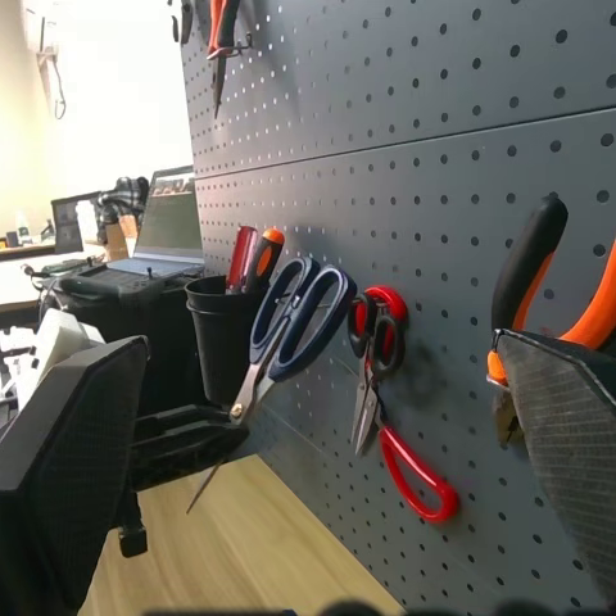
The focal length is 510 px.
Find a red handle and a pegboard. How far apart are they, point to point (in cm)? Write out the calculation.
Red handle: at (394, 448), depth ~ 37.8 cm
Pegboard: at (424, 214), depth ~ 31.8 cm
Difference across the image ~ 16.4 cm
Depth difference = 37.8 - 31.8 = 6.0 cm
Straight-line distance = sqrt(difference across the image**2 + depth difference**2) = sqrt(16.4**2 + 6.0**2) = 17.5 cm
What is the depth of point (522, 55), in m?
0.24
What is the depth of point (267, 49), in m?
0.47
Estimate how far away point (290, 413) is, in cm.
57.3
